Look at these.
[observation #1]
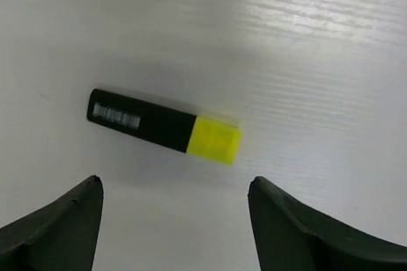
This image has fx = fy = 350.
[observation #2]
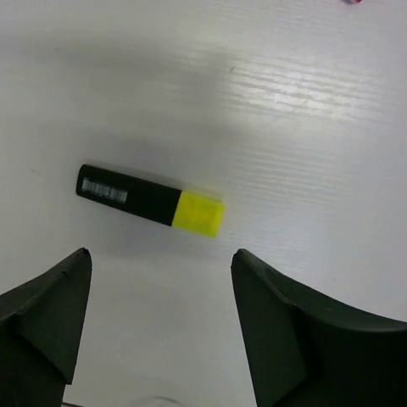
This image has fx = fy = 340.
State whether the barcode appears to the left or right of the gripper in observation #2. left
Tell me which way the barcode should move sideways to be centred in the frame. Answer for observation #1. right
